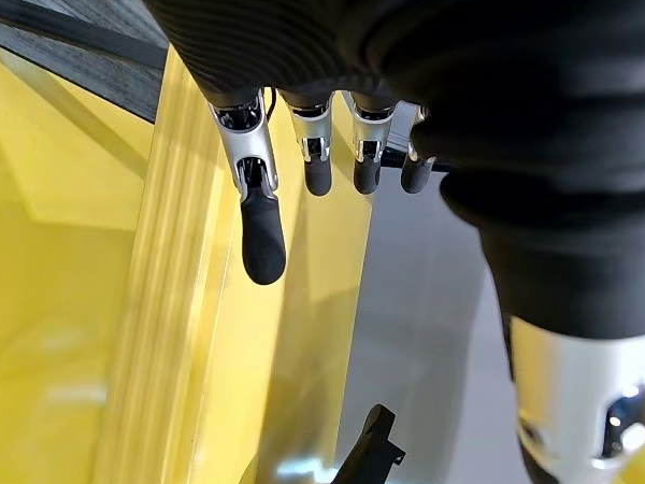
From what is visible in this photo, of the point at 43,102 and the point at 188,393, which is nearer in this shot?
the point at 188,393

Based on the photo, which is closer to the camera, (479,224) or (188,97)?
(479,224)

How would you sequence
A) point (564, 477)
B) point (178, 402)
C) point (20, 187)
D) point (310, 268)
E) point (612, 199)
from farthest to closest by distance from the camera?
point (20, 187), point (310, 268), point (178, 402), point (564, 477), point (612, 199)

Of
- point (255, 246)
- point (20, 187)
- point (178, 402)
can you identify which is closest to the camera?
point (255, 246)

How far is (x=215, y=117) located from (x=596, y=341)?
4.50 inches

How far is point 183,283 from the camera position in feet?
0.56

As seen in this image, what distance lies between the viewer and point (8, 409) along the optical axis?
39.9cm

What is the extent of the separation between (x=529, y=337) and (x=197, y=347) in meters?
0.16

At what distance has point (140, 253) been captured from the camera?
7.10 inches

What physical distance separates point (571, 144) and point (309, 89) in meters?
0.07

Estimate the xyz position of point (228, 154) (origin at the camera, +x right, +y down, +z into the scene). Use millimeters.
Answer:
(-33, -30, 120)

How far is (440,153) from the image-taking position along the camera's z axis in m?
0.06

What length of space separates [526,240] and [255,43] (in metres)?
0.07

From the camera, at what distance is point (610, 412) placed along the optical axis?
57 mm

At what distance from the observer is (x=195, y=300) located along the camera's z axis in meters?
0.17

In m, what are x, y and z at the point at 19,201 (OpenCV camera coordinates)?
(-0.349, -0.046, 0.406)

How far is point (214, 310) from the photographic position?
180 mm

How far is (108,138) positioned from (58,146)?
2.81 inches

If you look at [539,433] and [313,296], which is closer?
[539,433]

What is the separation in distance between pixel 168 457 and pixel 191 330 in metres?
0.06

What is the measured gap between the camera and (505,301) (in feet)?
0.20

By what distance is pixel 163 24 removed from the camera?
0.255 feet

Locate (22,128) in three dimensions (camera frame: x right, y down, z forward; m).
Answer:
(-0.344, -0.130, 0.406)
